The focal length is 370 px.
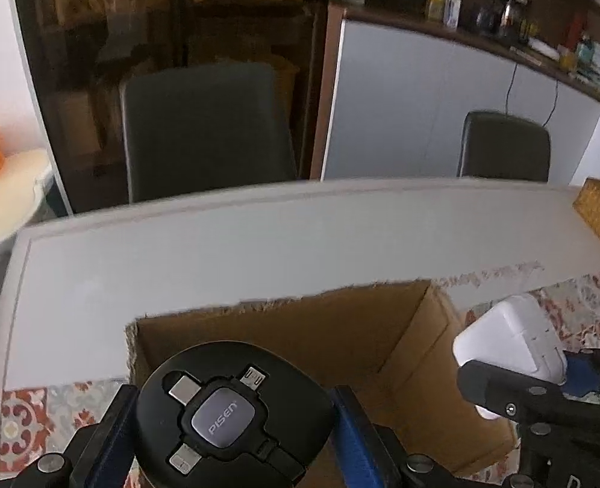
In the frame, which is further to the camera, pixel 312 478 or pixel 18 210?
pixel 18 210

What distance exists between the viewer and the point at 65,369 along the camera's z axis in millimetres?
326

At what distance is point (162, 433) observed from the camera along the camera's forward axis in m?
0.081

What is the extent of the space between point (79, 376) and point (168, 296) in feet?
0.476

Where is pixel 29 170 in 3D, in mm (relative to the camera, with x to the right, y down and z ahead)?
(-915, -294, 1020)

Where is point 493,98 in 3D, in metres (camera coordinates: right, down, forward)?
(0.711, -0.539, 1.139)

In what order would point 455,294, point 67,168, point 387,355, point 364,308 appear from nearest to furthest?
point 364,308
point 387,355
point 455,294
point 67,168

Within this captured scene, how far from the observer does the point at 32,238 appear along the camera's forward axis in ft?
1.530

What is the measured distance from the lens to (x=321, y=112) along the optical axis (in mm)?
1111

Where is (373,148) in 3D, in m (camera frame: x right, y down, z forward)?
(0.243, -0.312, 1.166)

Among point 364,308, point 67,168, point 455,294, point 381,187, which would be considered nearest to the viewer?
point 364,308

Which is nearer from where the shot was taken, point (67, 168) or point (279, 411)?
point (279, 411)

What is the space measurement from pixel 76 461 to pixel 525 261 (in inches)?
26.98

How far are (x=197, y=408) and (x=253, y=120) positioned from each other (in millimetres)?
818

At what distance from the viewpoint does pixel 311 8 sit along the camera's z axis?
937mm

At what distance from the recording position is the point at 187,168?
807 millimetres

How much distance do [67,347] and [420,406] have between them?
0.380 m

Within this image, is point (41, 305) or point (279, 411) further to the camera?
point (41, 305)

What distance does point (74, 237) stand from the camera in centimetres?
47.6

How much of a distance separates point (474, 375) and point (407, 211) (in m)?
0.504

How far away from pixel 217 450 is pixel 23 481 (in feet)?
0.157

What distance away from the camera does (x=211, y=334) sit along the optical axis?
24.5 centimetres

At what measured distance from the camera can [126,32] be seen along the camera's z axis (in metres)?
0.851
